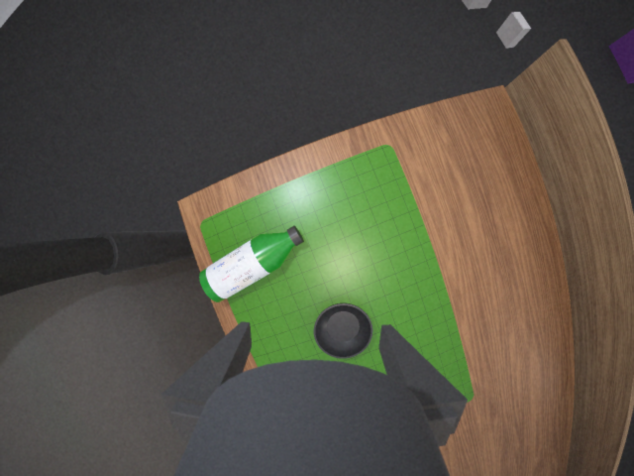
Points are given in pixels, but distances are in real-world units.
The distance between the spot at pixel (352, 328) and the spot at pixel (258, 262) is 0.196m.
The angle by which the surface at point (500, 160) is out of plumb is 90 deg.
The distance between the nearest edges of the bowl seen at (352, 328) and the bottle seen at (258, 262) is 0.098m.
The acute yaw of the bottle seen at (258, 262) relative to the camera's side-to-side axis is 30 deg.
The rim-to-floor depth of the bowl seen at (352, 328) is 0.026m.
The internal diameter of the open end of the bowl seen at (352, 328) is 0.090m.
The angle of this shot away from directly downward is 5 deg.
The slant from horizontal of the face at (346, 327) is 0 deg.
